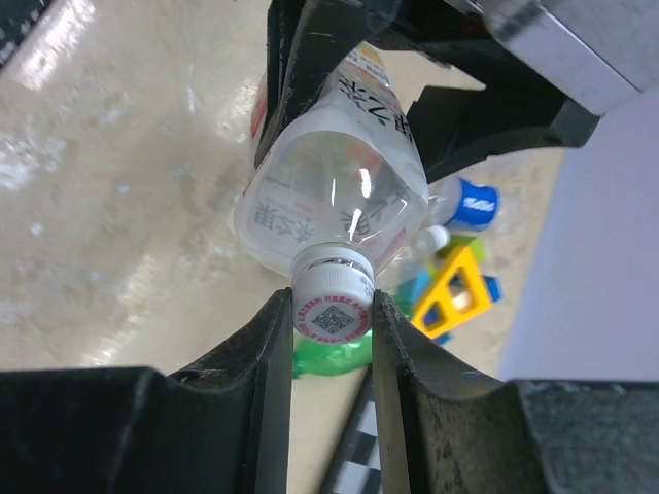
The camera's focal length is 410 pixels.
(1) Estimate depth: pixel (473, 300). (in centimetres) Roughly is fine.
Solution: 52cm.
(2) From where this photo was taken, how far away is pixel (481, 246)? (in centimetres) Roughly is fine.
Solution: 51cm.
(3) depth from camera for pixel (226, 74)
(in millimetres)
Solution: 387mm.
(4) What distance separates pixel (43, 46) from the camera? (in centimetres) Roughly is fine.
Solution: 31cm.
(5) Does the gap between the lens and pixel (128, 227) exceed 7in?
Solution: Yes.
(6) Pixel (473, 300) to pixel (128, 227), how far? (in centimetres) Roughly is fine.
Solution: 41cm.
